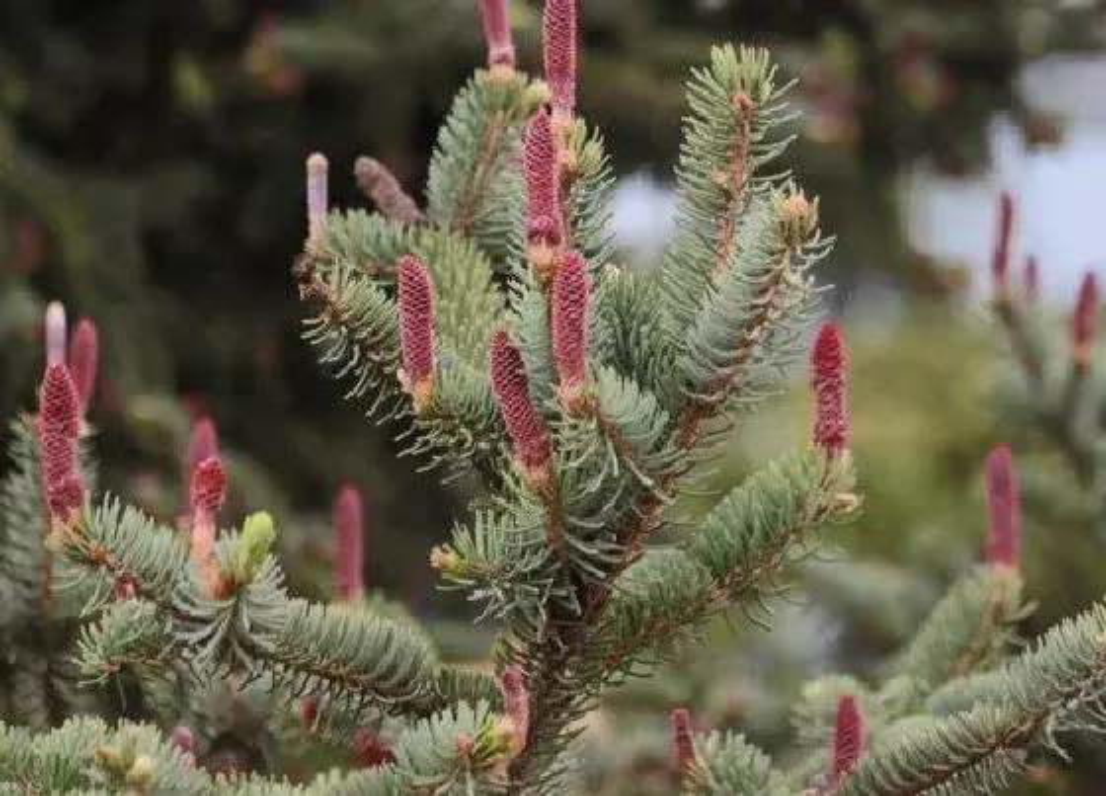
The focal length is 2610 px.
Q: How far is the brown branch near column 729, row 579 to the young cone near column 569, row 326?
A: The Euclidean distance from the brown branch near column 729, row 579 to the young cone near column 569, row 326 measures 10.2 cm.
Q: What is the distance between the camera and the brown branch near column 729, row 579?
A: The z-distance from the camera to the brown branch near column 729, row 579 is 72.8 cm.
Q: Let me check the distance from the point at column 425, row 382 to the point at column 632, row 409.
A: Measured point to point, the point at column 425, row 382 and the point at column 632, row 409 are 5.8 cm apart.
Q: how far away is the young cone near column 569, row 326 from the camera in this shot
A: The estimated depth of the young cone near column 569, row 326 from the camera is 66.8 cm.
